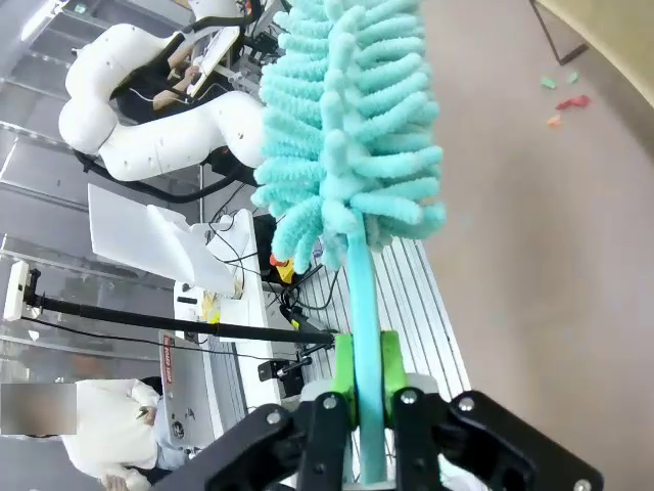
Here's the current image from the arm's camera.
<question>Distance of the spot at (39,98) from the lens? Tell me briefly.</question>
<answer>That's 269 centimeters.</answer>
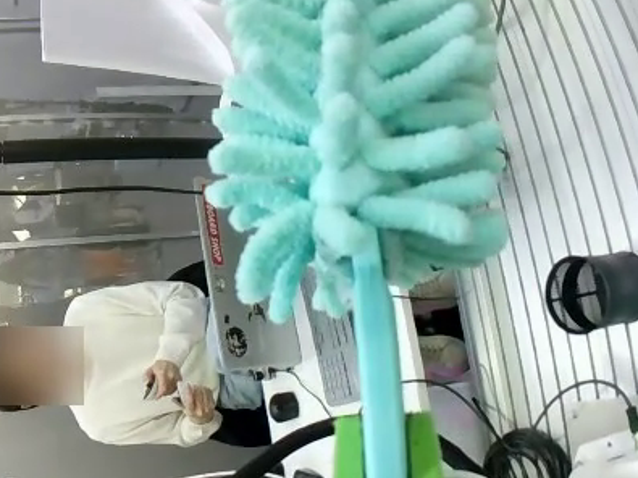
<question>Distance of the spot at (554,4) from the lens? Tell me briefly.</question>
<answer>That's 63 centimeters.</answer>
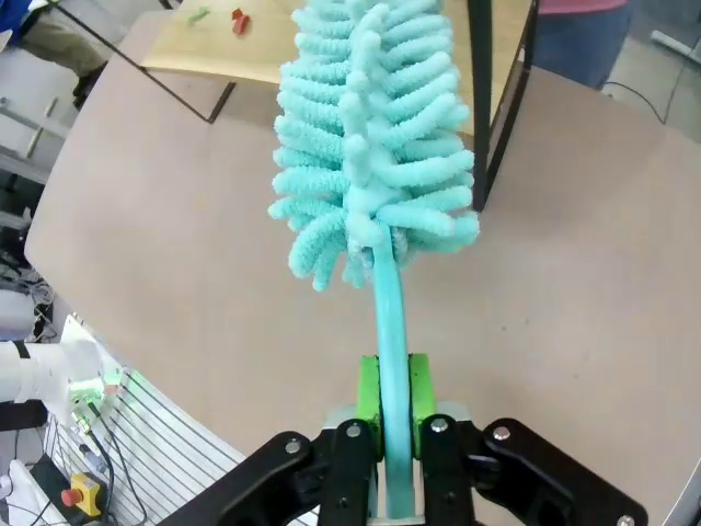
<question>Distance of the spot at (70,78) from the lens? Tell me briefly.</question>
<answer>That's 200 centimeters.</answer>
